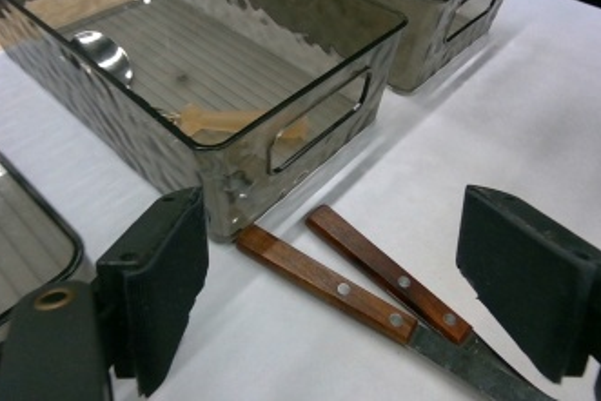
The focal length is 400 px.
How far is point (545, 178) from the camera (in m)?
0.260
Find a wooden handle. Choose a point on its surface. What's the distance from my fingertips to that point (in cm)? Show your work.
Where the fingertips would meet: at (336, 210), depth ≈ 11.4 cm
Wooden handle: at (325, 222), depth ≈ 21.5 cm
Ahead = object depth − fingertip depth = 21.5 − 11.4 = 10.1 cm
Right of the fingertips ≈ 0.3 cm
Down from the fingertips ≈ 1.3 cm
Distance = √(ahead² + right² + down²) = √(10.1² + 0.3² + 1.3²) = 10.2 cm
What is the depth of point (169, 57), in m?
0.310
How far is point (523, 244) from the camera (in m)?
0.077
